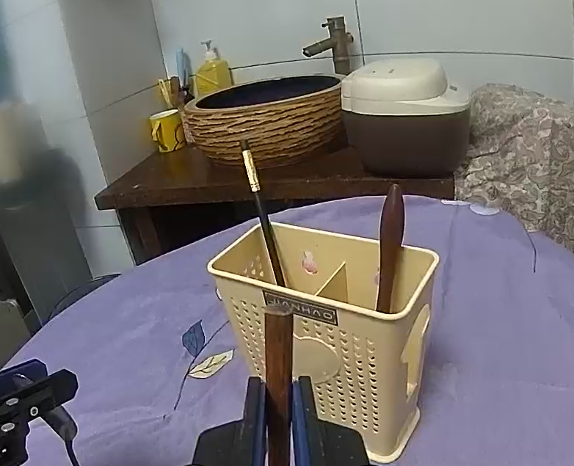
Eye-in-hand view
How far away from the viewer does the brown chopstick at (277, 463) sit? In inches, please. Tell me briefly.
Roughly 5 inches from the viewpoint.
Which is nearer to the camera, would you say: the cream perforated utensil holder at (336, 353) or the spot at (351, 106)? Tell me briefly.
The closer one is the cream perforated utensil holder at (336, 353).
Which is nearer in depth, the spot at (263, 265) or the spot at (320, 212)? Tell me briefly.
Should be the spot at (263, 265).
